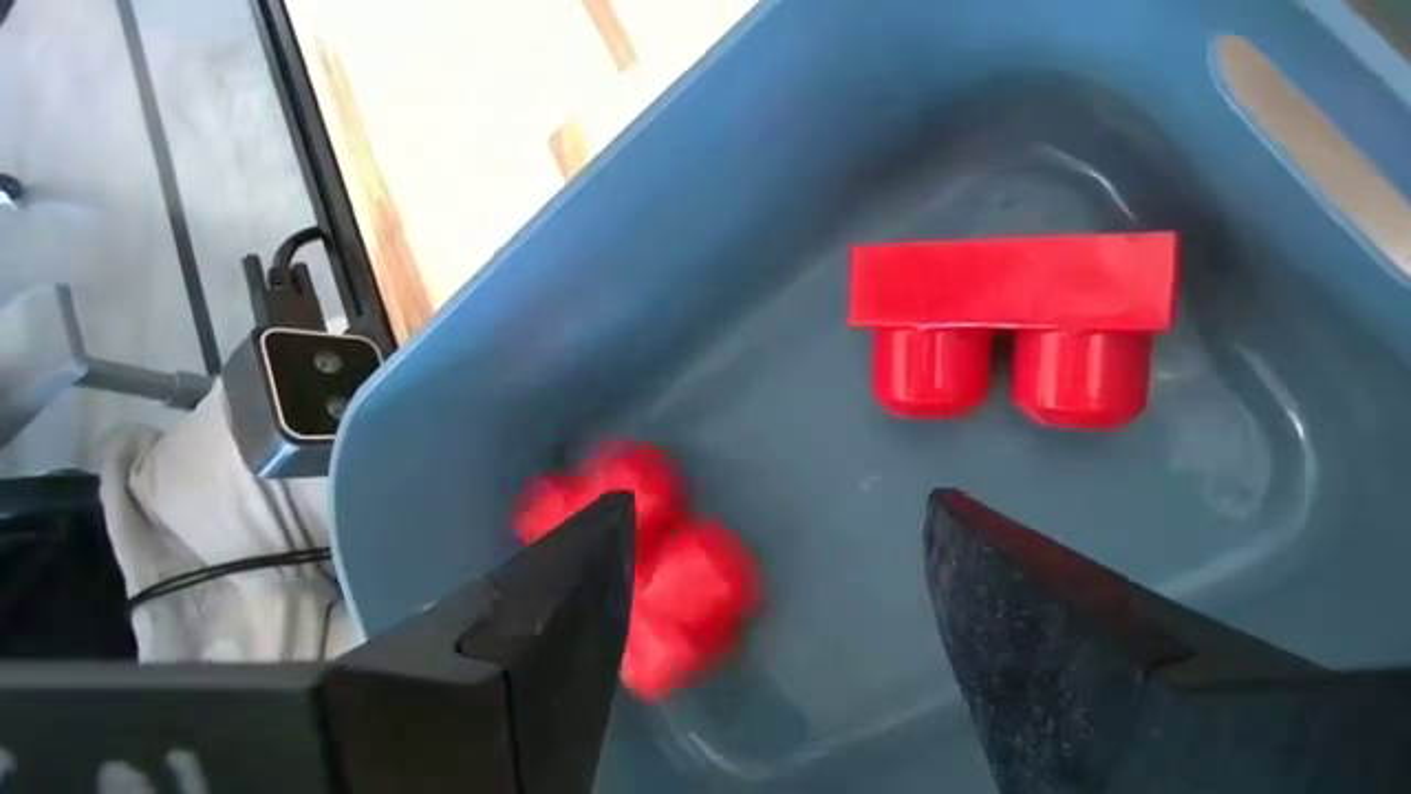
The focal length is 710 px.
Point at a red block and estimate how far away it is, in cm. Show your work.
Position in the image: (1074, 290)
Opposite edges: (876, 330), (1160, 330)
Apparent size = 1160 - 876 = 284 px
Actual size ≈ 5.4 cm
Depth = focal length * actual size / apparent size = 710 * 5.4 / 284 = 13.5 cm
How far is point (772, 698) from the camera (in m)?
0.200
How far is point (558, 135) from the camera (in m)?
0.248
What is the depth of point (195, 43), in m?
1.898
